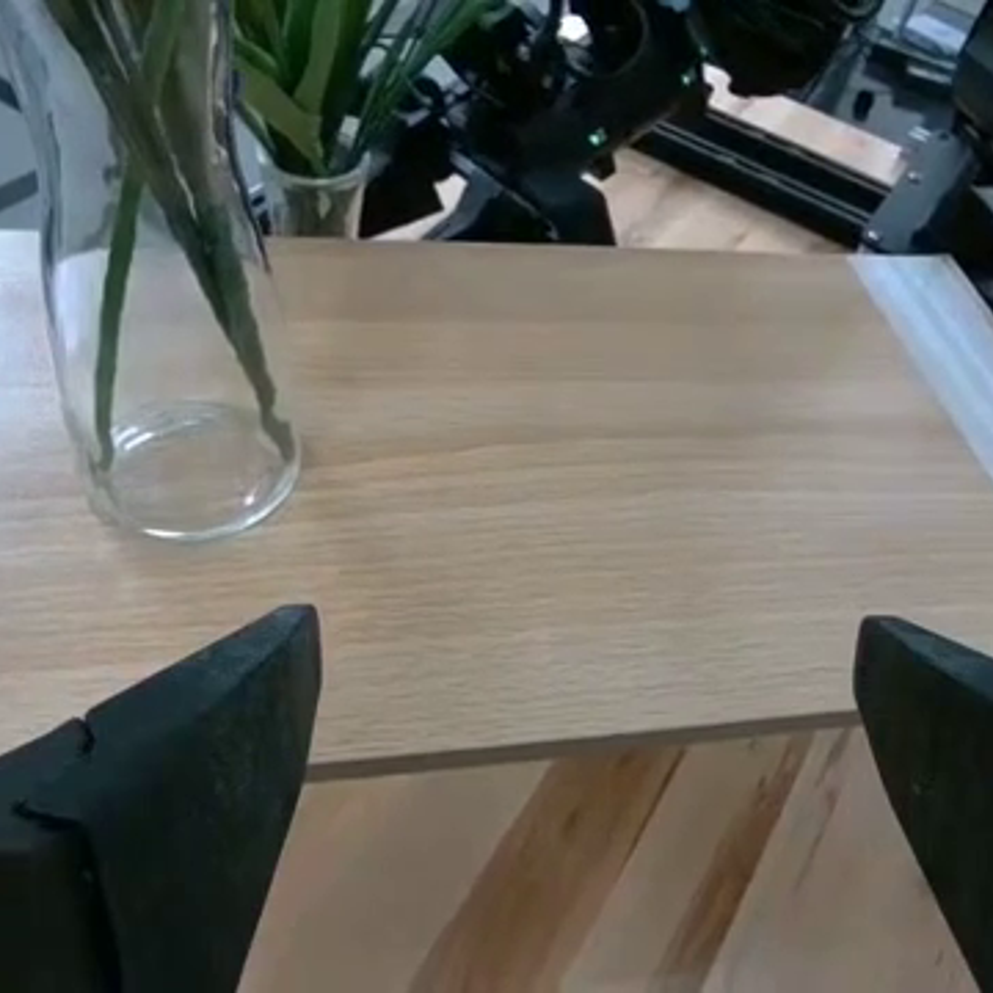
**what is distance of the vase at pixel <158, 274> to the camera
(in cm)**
The depth is 19.2 cm.

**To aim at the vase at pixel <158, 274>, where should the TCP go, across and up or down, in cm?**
I'd say 8.9 cm to the left and 3.6 cm up.

